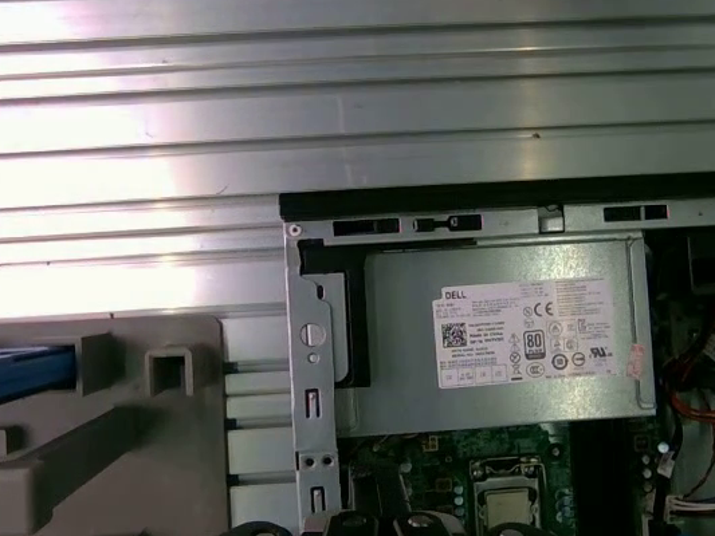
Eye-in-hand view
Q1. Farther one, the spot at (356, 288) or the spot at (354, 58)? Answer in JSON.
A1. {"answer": "spot at (354, 58)"}

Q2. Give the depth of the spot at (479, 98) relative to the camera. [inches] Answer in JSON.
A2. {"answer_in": 15.5}

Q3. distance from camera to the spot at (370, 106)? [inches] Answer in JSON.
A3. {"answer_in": 15.3}

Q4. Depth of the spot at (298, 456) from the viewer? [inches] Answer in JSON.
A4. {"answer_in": 8.0}

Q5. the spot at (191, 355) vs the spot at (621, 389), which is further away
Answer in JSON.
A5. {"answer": "spot at (191, 355)"}

